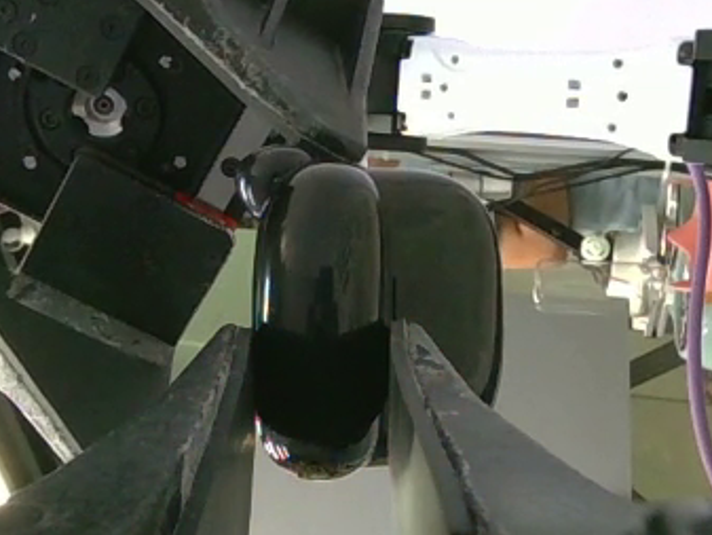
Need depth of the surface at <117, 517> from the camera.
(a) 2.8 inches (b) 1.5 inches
a
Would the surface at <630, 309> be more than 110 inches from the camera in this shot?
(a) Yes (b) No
b
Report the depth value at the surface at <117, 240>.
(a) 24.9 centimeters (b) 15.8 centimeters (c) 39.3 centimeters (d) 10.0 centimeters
a
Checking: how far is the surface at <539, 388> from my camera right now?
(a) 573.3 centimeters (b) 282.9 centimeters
b
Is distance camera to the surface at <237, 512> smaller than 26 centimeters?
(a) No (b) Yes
b
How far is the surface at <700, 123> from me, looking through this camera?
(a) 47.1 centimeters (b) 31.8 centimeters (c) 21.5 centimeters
a
